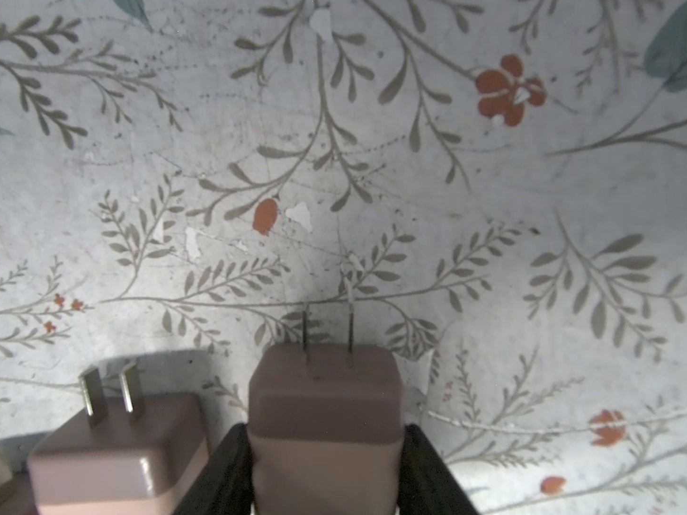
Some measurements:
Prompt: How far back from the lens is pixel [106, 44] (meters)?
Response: about 0.096 m

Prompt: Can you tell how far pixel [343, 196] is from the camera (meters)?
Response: about 0.100 m

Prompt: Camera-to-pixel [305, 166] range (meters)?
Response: about 0.100 m

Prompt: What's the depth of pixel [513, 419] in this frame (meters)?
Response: about 0.108 m

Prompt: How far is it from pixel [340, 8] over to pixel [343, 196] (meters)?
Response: about 0.051 m

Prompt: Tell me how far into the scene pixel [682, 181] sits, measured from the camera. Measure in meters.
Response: about 0.098 m

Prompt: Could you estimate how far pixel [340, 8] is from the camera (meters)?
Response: about 0.094 m

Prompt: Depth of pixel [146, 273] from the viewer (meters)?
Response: about 0.105 m

